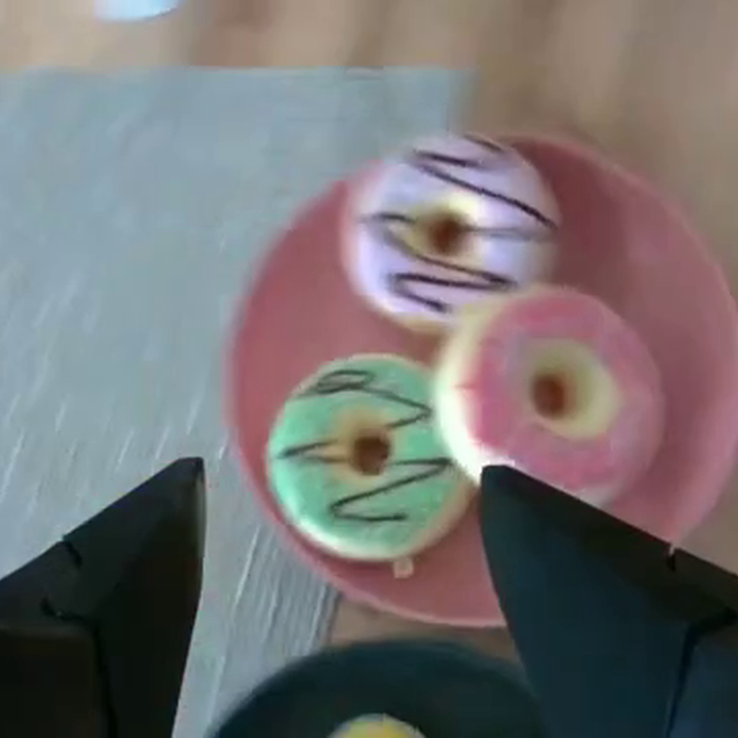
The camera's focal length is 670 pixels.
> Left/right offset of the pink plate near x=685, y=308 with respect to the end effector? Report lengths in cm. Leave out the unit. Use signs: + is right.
14.0
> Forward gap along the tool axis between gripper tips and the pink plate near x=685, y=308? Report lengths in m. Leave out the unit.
0.149
